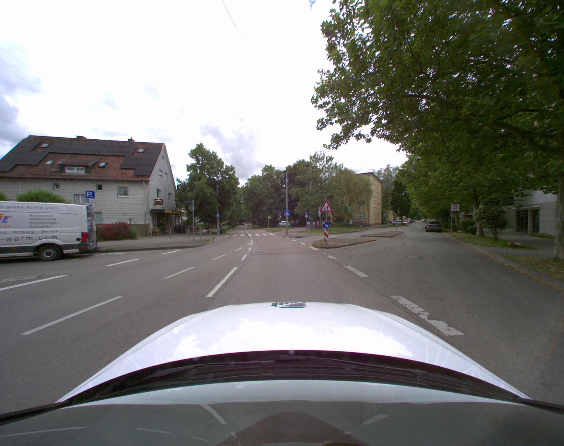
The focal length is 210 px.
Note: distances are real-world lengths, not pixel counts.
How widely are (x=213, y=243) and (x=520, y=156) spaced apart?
60.9 ft

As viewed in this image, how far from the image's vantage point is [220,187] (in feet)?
98.2

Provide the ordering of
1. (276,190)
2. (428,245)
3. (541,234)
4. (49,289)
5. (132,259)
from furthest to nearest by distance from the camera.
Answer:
(276,190) → (541,234) → (428,245) → (132,259) → (49,289)

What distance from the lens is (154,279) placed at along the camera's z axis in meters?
5.96

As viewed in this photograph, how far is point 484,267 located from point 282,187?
55.1m

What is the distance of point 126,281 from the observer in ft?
19.3

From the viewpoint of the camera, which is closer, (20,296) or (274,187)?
(20,296)

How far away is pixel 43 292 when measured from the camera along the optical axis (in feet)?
16.4

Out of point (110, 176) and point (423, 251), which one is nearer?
point (423, 251)

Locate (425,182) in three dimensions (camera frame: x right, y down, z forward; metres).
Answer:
(11.69, -3.25, 17.73)

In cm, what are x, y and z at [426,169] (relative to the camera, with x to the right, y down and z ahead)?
(1183, -436, 1775)

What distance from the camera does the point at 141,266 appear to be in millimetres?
7902

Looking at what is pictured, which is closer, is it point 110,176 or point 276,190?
point 110,176

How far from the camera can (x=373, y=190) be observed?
47.0 metres

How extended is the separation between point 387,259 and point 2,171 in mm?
36126

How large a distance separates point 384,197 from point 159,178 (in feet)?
231

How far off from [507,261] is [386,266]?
171 inches

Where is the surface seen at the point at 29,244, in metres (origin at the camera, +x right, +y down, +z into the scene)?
(-10.73, 0.95, 8.84)

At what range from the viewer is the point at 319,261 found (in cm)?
816

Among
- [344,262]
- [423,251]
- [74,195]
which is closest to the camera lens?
[344,262]

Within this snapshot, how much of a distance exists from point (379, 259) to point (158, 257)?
32.2ft

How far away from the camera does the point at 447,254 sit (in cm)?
954

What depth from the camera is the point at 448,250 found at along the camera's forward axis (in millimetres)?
10565
